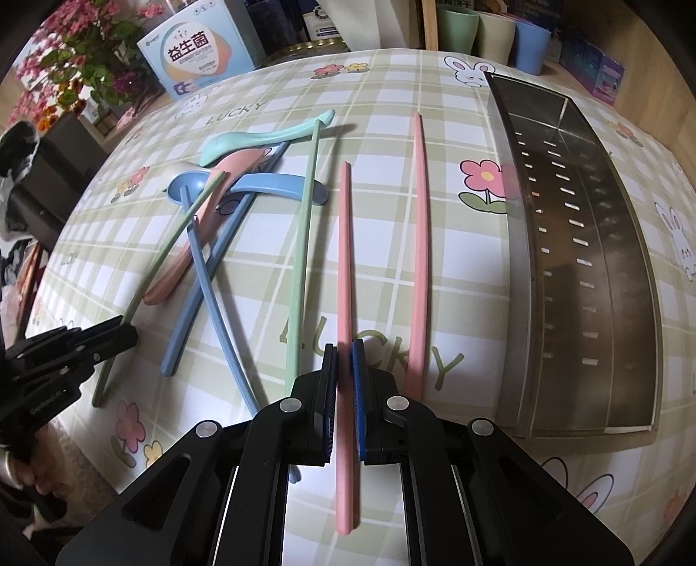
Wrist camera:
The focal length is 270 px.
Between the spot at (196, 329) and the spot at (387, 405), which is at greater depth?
the spot at (196, 329)
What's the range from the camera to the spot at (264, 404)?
12.6 centimeters
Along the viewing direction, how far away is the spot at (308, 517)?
9.8 centimeters
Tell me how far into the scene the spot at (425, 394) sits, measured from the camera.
11.5 centimeters
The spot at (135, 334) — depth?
15.3 centimeters
